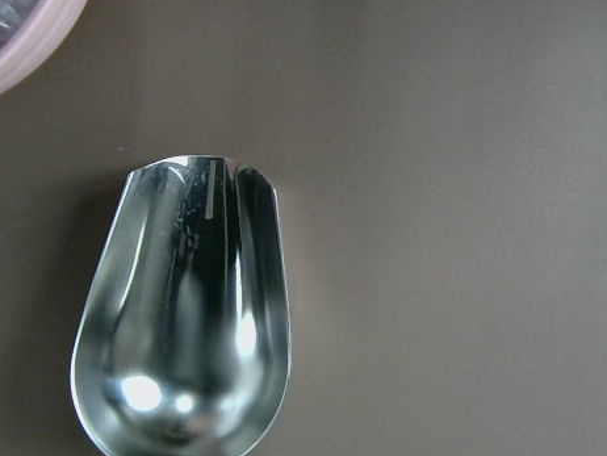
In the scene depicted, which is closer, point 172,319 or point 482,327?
point 172,319

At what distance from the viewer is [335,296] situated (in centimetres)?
32.2

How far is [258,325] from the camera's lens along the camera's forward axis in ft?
0.983

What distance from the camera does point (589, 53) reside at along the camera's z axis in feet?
1.016

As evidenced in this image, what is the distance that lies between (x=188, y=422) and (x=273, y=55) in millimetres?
186

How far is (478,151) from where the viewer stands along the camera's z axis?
0.315 meters

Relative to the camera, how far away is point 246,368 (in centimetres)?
29.8

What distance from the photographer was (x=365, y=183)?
1.039 ft

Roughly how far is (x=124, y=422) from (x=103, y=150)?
5.26 inches

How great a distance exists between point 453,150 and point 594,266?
10.0 centimetres

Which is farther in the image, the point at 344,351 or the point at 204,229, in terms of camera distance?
the point at 344,351

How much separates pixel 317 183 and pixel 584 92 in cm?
15.0

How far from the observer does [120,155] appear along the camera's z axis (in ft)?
1.038

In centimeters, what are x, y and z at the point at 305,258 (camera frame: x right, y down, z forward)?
(0.1, 1.6, 32.1)

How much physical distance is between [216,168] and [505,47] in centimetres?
16.2

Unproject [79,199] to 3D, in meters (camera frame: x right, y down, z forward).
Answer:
(-0.114, -0.015, 0.318)

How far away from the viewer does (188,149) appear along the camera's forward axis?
0.316 meters

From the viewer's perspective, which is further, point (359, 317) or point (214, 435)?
point (359, 317)

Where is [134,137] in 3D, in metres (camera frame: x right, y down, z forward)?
(-0.086, -0.046, 0.315)

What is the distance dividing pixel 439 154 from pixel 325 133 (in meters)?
0.061

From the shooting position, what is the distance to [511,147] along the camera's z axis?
314mm
